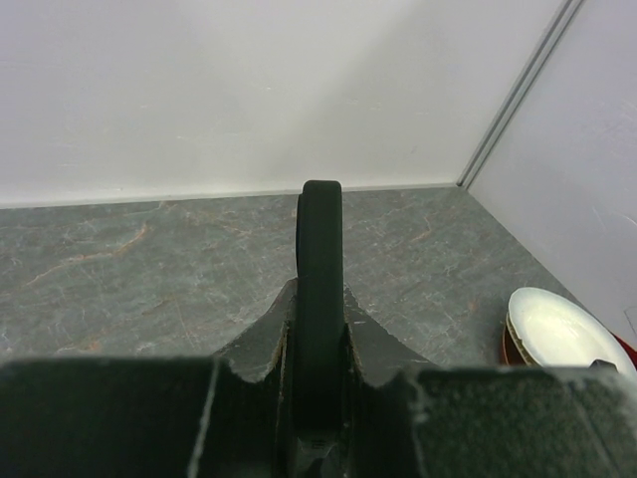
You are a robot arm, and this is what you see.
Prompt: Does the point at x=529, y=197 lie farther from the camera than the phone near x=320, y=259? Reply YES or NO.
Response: YES

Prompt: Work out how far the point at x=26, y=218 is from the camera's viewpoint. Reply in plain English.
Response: The distance from the camera to the point at x=26, y=218 comes out to 56.4 centimeters.

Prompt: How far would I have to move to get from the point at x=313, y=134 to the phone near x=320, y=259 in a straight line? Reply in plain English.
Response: The vector from the point at x=313, y=134 to the phone near x=320, y=259 has a length of 67.7 centimeters.

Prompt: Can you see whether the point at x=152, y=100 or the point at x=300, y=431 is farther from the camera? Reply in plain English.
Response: When the point at x=152, y=100 and the point at x=300, y=431 are compared by camera distance, the farther is the point at x=152, y=100.

